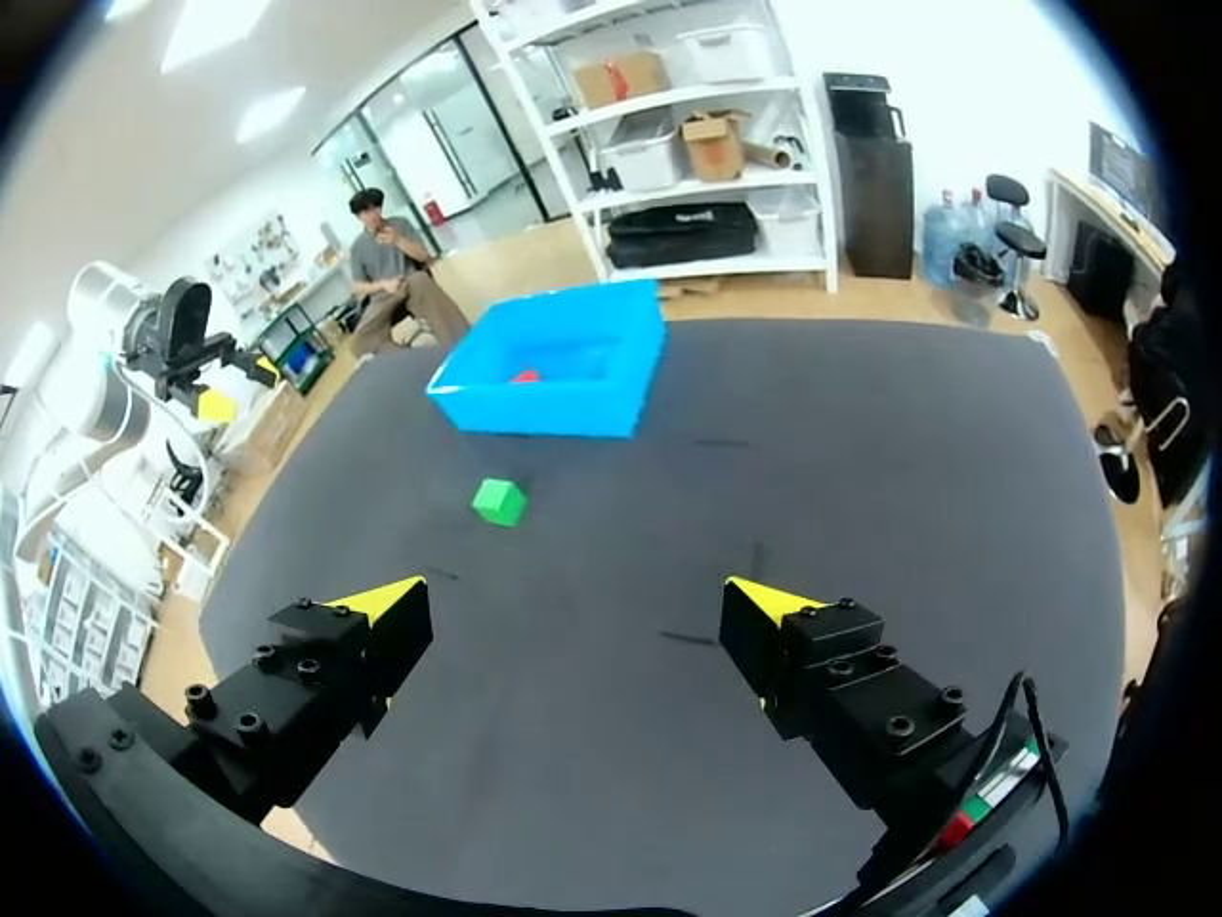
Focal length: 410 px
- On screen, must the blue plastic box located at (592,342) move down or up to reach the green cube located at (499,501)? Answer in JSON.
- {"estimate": "down"}
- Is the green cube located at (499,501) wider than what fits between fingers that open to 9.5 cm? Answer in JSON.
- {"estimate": false}
